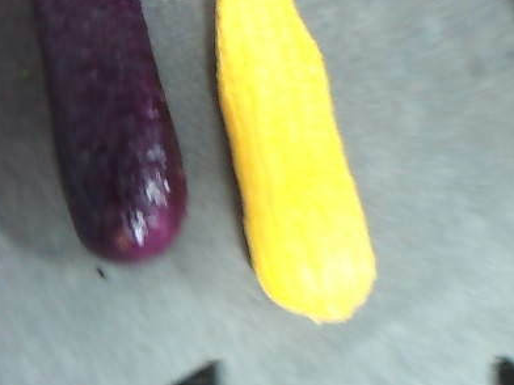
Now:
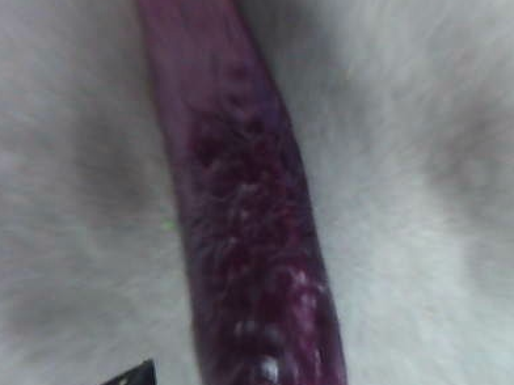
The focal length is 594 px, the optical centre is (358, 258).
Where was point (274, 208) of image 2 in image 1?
[125, 38]
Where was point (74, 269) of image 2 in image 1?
out of view
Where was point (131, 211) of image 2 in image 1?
out of view
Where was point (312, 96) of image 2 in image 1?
out of view
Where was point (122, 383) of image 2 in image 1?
on the gripper
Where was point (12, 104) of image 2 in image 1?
out of view
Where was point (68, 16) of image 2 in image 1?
out of view
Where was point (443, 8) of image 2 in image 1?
out of view
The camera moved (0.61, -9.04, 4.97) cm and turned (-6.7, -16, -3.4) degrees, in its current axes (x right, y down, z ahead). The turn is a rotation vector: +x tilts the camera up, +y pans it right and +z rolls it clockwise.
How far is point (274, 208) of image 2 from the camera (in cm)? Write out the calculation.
Match in image 1: (125, 38)
Lens distortion: small
With the camera's turn undone = (125, 38) rotated by (6.7, 16, 3.4) degrees = (310, -36)
Parallax in y = -36 - 208 = -244 px
Pixels from centre = -36 - 258 = -294 px
Depth = (focal length × move down - pixels from centre × move ahead) / parallax = (594 × (-9.04) - (-294) × 4.97) / (-244) = (-5369.76 - (-1461.18)) / (-244) = -3908.58 / (-244) = 16.0 cm
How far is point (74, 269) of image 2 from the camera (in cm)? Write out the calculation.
Match in image 1: out of view, so can't triangulate
Depth by eye ≈ 18.4 cm
